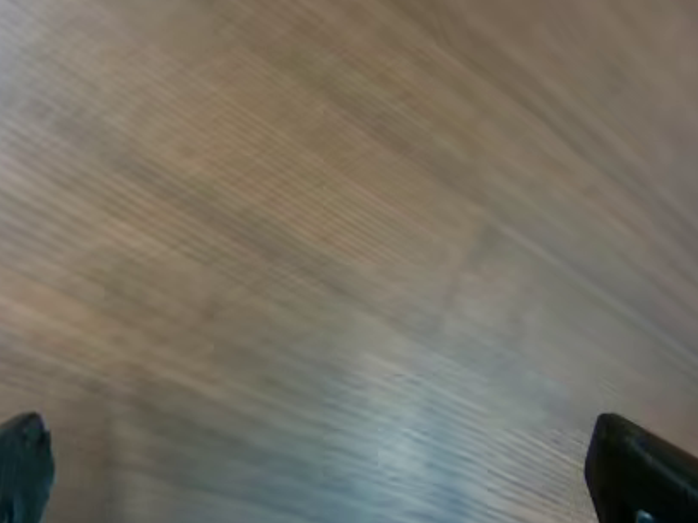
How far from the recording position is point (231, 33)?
15.5cm

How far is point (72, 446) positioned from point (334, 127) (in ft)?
0.38

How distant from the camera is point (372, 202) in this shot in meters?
0.18

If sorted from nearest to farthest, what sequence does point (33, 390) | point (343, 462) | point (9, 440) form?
point (9, 440)
point (33, 390)
point (343, 462)

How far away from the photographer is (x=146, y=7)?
0.14 m

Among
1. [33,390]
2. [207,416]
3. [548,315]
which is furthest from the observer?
[548,315]

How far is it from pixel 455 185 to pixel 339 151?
0.05 meters

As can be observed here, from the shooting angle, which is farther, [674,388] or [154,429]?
[674,388]

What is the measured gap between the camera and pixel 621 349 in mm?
248

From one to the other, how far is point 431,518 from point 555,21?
0.19m

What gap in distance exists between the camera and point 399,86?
0.18 meters

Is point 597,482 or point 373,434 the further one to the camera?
point 373,434

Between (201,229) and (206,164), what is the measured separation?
0.02 meters

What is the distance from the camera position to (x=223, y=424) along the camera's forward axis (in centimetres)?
15.9

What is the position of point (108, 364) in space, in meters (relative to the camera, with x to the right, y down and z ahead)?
(-0.063, 0.027, 0.143)

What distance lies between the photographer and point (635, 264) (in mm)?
249

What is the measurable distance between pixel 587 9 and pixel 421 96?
9.5 cm

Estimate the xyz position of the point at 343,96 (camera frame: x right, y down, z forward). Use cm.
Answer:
(-0.2, -5.2, 17.4)

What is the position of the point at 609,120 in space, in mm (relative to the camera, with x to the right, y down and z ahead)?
(110, -60, 237)

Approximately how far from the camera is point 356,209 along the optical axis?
178 millimetres

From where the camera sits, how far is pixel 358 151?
0.18 meters

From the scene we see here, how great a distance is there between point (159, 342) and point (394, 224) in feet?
0.27

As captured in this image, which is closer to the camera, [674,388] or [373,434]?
[373,434]
